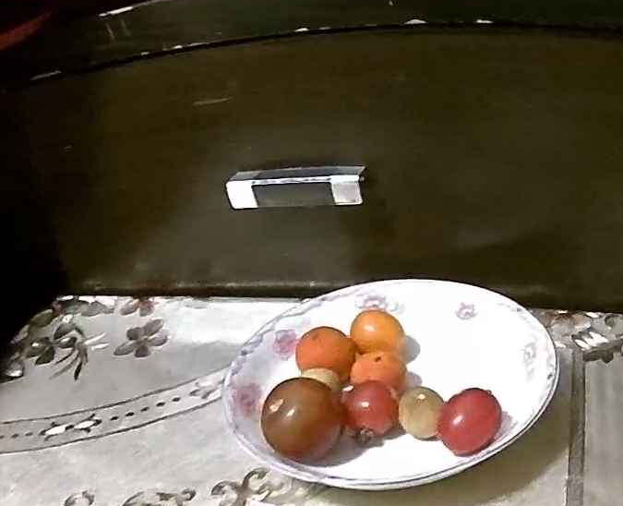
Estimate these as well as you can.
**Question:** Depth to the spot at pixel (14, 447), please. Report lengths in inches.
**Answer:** 16

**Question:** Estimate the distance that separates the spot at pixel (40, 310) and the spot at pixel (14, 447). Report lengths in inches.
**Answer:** 7

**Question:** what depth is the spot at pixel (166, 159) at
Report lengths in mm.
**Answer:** 473

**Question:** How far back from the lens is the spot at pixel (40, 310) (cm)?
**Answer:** 55

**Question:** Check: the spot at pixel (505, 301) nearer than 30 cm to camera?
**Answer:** no

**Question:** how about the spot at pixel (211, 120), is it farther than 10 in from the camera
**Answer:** yes

